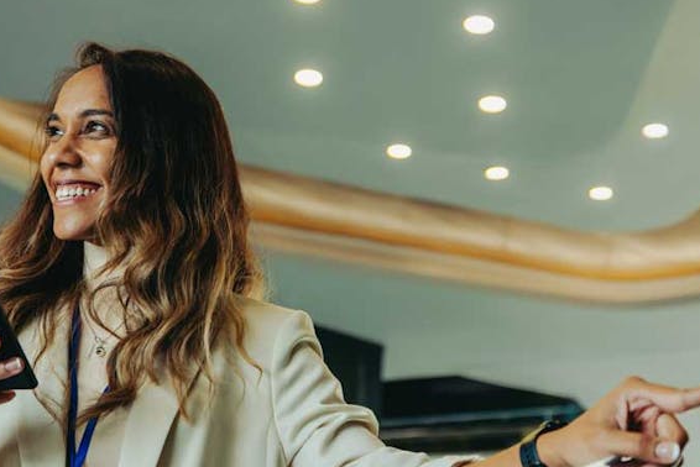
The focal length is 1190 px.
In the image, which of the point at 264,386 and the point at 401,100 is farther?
the point at 401,100

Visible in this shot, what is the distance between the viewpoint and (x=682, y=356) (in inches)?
372

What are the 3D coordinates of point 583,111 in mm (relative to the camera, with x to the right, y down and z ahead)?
(972, -508, 5017)

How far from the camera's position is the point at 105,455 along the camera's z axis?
1.28m

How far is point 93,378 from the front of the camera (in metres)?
1.35

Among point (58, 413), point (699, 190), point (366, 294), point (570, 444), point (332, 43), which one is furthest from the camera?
point (366, 294)

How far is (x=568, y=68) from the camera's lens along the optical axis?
15.0 ft

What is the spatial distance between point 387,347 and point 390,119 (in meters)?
4.92

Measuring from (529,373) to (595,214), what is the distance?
3425mm

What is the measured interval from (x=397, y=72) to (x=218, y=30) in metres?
0.77

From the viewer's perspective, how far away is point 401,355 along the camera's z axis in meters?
10.1

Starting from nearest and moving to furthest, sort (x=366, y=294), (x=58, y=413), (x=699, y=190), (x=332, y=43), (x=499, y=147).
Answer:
(x=58, y=413) < (x=332, y=43) < (x=499, y=147) < (x=699, y=190) < (x=366, y=294)

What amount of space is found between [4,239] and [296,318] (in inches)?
17.7

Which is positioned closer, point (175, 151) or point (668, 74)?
point (175, 151)

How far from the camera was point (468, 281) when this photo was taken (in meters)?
8.08

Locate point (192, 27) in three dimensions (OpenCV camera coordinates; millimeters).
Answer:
(-582, -759, 4372)

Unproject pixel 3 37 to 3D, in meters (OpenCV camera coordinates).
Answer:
(-1.33, -0.75, 4.50)

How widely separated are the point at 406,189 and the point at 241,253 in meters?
5.14

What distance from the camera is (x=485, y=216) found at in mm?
8115

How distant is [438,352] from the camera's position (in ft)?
32.7

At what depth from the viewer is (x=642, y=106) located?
5583 mm

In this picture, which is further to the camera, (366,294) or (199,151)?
(366,294)

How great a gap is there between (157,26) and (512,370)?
21.4ft
